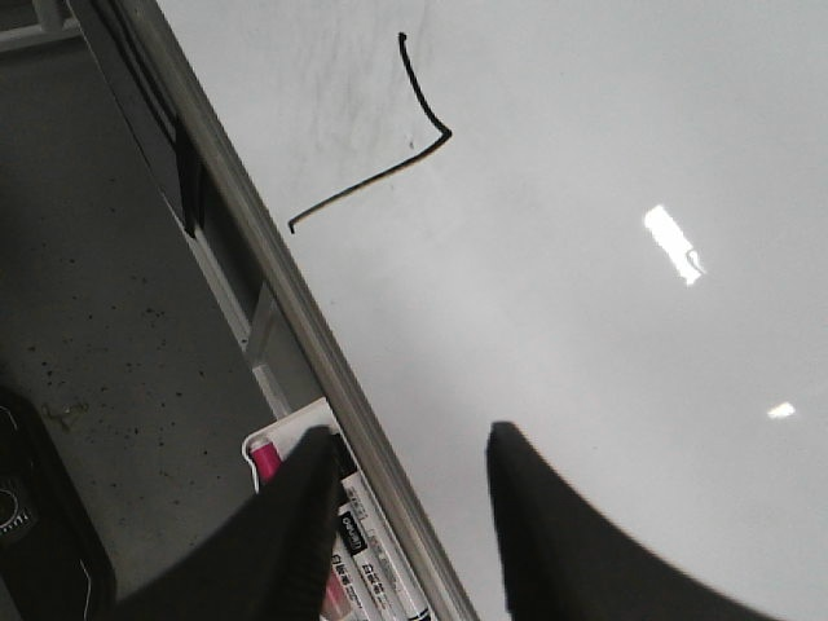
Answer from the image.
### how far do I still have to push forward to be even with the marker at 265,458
about 275 mm

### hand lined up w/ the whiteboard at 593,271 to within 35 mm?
no

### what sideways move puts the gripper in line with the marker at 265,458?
left: 103 mm

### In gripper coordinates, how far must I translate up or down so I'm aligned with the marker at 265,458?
down: 188 mm

